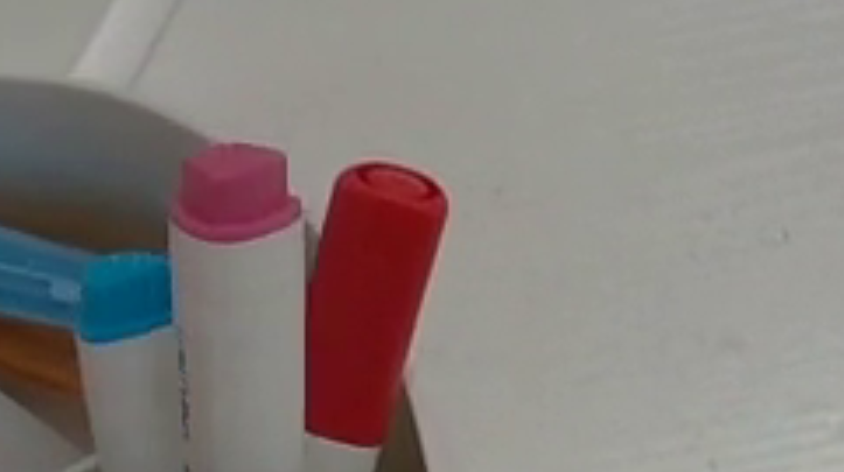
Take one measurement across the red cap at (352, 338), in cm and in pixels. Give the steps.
True size ≈ 3.1 cm
Edge pixels: (326, 434), (399, 168)
Size in pixels = √((399 − 326)² + (434 − 168)²) = 276 px
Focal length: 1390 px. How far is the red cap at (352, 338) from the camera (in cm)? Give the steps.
Distance = focal length × true size / size in pixels = 1390 × 3.1 / 276 = 15.6 cm
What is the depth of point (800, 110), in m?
0.261
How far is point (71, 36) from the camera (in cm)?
31.1
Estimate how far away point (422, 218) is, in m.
0.147
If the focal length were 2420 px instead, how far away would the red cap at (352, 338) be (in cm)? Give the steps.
Distance = focal length × true size / size in pixels = 2420 × 3.1 / 276 = 27.2 cm
